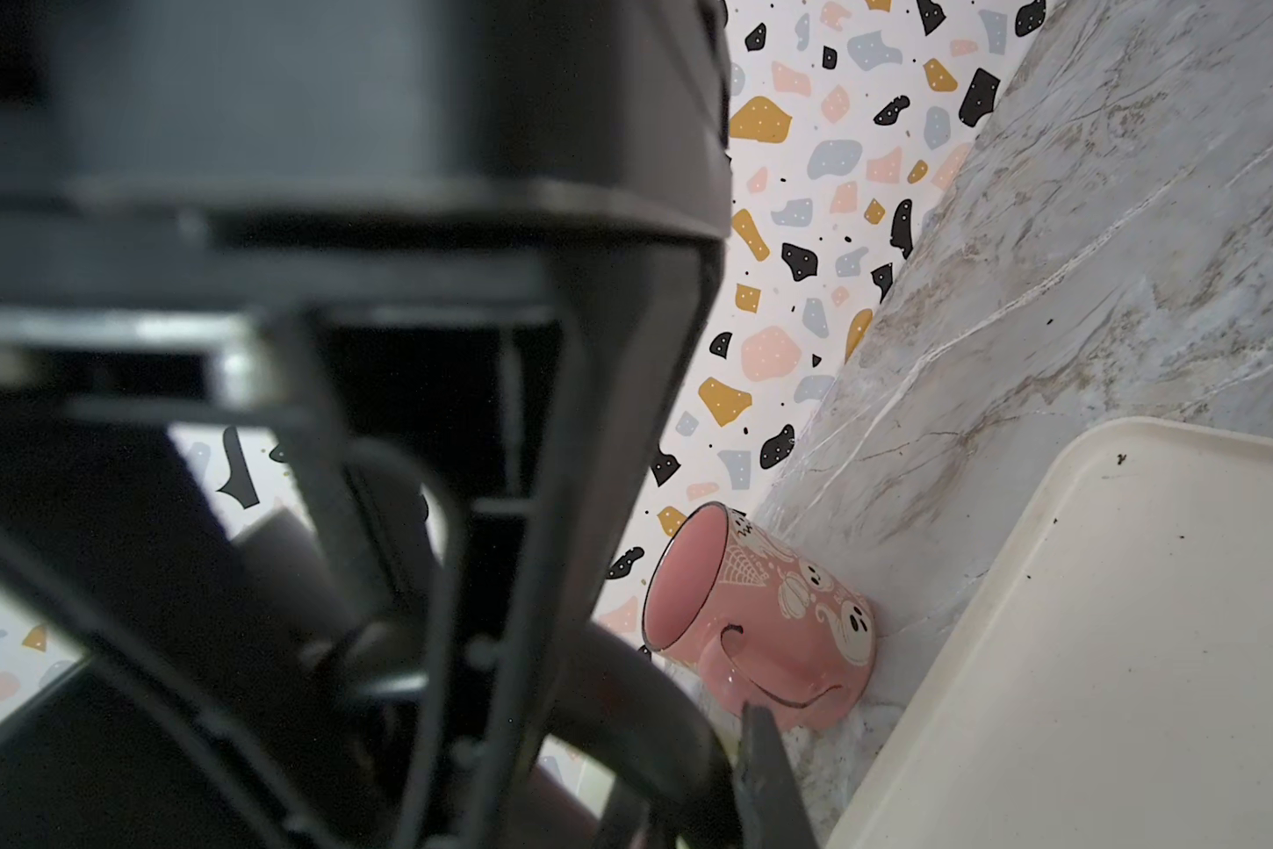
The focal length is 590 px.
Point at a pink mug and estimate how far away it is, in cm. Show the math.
Location: (750, 615)
Endpoints: (660, 561), (860, 696)
Apparent size = sqrt((860 - 660)^2 + (696 - 561)^2) = 241 px
True size ≈ 13.9 cm
Distance = focal length * true size / apparent size = 590 * 13.9 / 241 = 34.0 cm
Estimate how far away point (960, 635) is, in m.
0.294
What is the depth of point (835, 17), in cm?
57.2
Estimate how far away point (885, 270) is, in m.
0.616
